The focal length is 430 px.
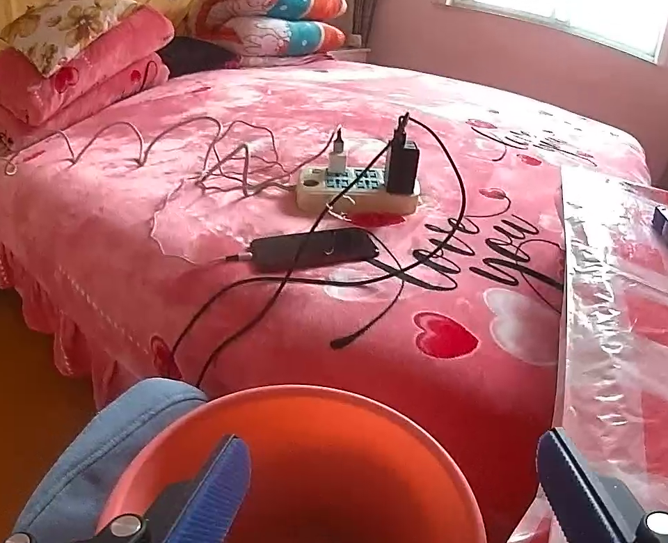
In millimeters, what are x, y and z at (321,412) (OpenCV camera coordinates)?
(-10, 94, 276)

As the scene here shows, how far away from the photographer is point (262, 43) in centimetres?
169.8

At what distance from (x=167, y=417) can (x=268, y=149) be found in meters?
0.585

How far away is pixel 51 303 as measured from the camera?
2.123 ft

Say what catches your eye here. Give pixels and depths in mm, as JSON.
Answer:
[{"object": "black adapter", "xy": [402, 168], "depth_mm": 549}, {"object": "blue cushion", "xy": [100, 461], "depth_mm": 257}, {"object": "power strip", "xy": [358, 186], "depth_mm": 587}, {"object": "pink-orange bin", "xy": [295, 496], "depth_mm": 328}, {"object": "pink bed", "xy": [248, 211], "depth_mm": 562}]

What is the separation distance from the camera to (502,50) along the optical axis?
7.752 ft

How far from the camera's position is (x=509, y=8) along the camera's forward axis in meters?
2.262

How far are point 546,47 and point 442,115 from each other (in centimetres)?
186.6

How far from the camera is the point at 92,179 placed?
675 mm

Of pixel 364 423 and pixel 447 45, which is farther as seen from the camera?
pixel 447 45

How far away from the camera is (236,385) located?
37.0 centimetres

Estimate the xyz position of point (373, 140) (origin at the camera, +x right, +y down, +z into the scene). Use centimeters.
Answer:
(7.4, -27.0, 84.5)

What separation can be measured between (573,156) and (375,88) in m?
0.705

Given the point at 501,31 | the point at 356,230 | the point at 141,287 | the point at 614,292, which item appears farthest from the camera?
the point at 501,31

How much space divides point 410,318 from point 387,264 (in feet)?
0.331

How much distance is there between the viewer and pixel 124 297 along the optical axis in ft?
1.567

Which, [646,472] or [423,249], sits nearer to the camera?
[646,472]

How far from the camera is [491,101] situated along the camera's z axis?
137.4 cm
